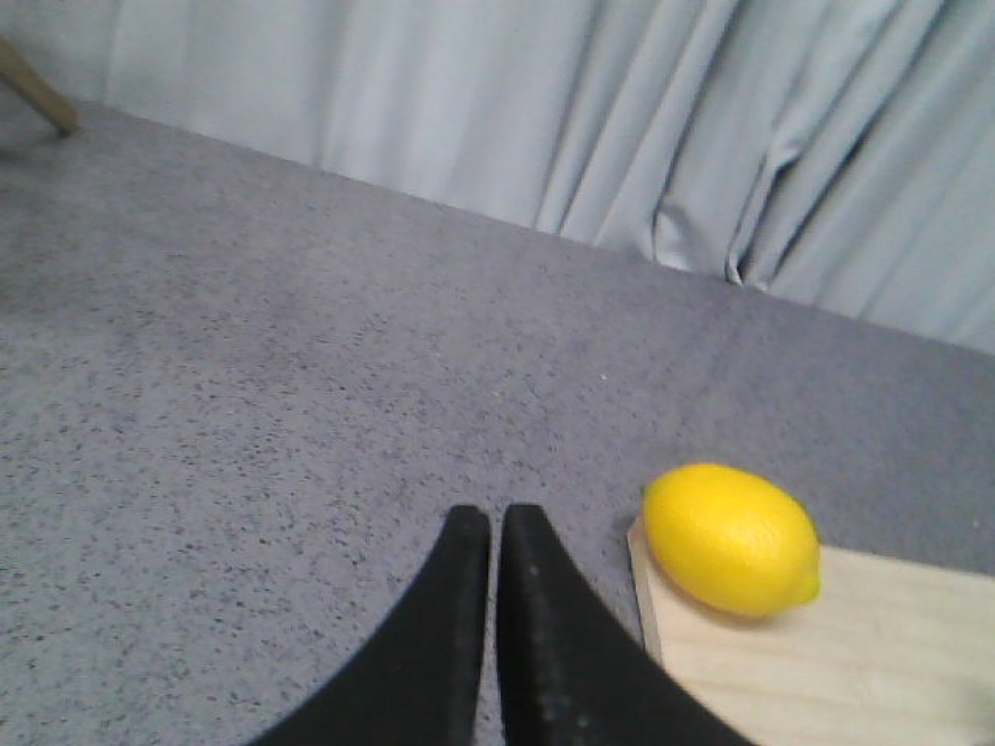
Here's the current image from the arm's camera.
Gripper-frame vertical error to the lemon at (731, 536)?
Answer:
136 mm down
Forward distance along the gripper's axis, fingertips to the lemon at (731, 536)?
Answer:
202 mm
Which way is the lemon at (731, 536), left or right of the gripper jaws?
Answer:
Right
